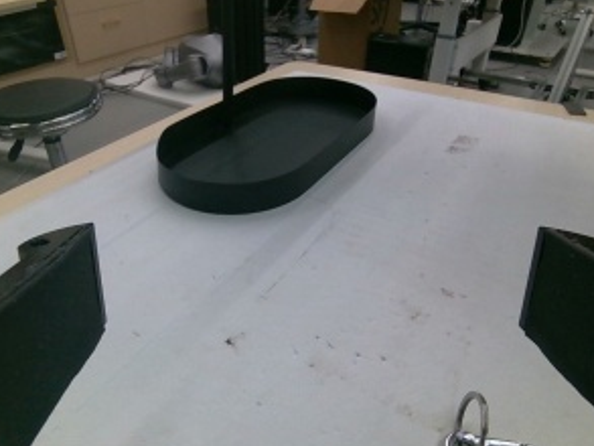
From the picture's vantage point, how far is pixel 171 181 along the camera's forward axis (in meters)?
0.366

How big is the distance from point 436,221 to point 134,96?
242.6cm

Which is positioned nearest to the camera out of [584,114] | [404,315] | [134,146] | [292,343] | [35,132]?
[292,343]

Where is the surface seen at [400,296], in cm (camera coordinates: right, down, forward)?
(6.7, 4.8, 29.4)

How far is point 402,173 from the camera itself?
0.430 metres

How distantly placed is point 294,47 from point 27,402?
3.360 m

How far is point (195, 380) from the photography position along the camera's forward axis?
0.236 meters

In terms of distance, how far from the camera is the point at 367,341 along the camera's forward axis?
0.263 metres

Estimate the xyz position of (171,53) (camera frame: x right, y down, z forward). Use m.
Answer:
(-0.719, -0.965, 2.449)

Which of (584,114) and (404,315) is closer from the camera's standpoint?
(404,315)

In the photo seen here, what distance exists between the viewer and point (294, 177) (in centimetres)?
37.2

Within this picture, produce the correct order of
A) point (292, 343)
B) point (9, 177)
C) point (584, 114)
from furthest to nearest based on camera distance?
point (9, 177) > point (584, 114) > point (292, 343)

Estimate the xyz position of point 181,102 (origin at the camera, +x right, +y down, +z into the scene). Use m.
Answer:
(-0.608, -0.633, 2.264)

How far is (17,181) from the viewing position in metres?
1.675

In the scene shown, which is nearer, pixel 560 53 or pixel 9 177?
pixel 9 177

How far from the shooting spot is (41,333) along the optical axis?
6.3cm

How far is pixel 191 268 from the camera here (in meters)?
0.310

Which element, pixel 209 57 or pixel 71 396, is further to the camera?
pixel 209 57

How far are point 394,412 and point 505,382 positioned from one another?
6.6cm

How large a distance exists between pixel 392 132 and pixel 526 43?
3311 mm

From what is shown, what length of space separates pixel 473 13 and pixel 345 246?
2.920 meters

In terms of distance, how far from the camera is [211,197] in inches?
14.01

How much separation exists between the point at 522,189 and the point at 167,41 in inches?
124.64
